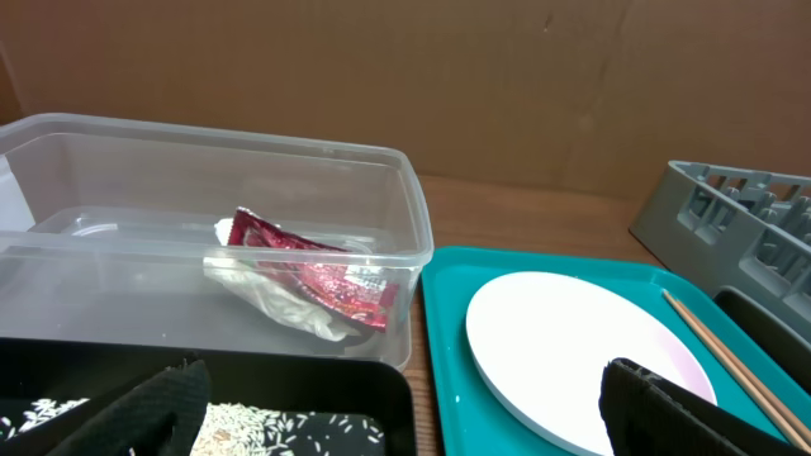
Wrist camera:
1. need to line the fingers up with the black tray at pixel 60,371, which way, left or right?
Left.
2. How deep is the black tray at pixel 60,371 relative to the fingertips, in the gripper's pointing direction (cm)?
10 cm.
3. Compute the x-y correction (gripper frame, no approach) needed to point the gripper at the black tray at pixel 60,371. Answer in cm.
Left by 20 cm, then down by 10 cm.
